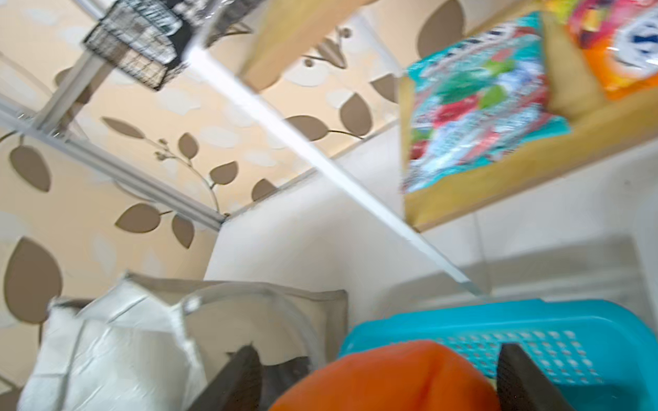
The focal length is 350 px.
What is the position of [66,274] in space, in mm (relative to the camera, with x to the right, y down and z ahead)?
(-509, 120, 806)

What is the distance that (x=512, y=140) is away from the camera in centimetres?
22.4

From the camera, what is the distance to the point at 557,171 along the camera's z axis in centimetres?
21.9

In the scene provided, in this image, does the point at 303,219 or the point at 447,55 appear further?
the point at 303,219

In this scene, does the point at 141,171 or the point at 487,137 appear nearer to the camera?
the point at 487,137

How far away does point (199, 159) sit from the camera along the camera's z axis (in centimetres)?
86.3

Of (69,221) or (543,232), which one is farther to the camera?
(69,221)

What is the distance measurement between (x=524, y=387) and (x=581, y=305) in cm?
19.8

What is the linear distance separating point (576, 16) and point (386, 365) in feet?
0.908

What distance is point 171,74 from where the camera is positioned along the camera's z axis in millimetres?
476

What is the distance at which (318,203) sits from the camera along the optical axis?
0.716m

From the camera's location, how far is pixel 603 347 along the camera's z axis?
0.233 m

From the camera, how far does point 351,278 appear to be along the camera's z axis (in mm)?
556

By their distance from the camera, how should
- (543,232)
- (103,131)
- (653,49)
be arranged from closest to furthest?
1. (653,49)
2. (543,232)
3. (103,131)

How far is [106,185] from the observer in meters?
0.902

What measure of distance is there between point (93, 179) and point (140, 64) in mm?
510

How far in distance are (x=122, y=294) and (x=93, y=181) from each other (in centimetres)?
64.6

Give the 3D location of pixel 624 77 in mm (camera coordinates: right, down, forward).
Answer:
(186, -74, 190)

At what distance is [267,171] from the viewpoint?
0.864 meters

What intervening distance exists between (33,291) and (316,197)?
0.542m

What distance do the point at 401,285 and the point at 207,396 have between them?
16.59 inches

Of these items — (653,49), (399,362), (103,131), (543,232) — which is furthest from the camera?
(103,131)

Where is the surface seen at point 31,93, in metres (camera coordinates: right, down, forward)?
(-0.574, -0.213, 0.769)
